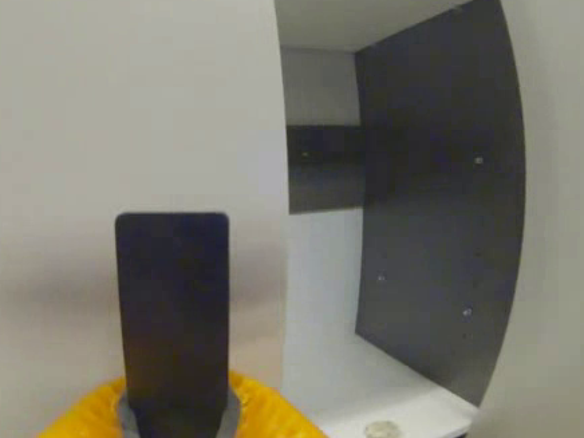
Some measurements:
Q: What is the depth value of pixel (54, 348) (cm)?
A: 15 cm
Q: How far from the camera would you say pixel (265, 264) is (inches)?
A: 7 in
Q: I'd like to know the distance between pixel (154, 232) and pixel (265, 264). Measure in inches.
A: 3 in
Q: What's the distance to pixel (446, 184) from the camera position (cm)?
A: 44 cm
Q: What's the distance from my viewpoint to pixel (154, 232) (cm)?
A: 12 cm
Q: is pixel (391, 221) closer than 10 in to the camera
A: no
